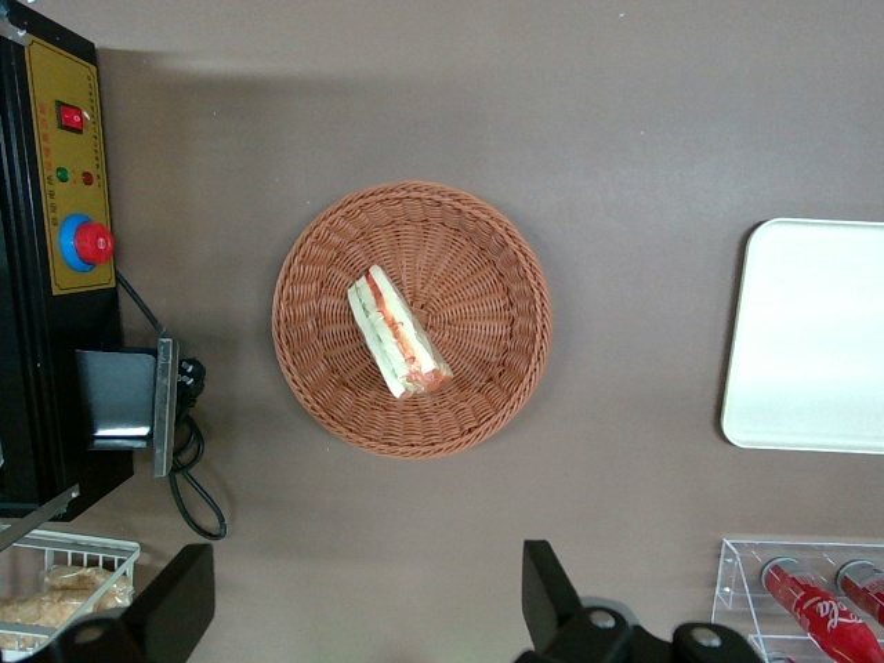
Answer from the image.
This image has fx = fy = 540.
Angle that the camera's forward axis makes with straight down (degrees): 9 deg
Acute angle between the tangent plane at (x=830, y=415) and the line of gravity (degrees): 90 deg
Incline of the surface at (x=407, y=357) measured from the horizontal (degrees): 44 deg
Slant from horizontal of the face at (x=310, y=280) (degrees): 52 deg
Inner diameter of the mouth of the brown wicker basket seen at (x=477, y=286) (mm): 278 millimeters
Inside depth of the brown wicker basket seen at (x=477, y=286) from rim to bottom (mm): 40 millimeters
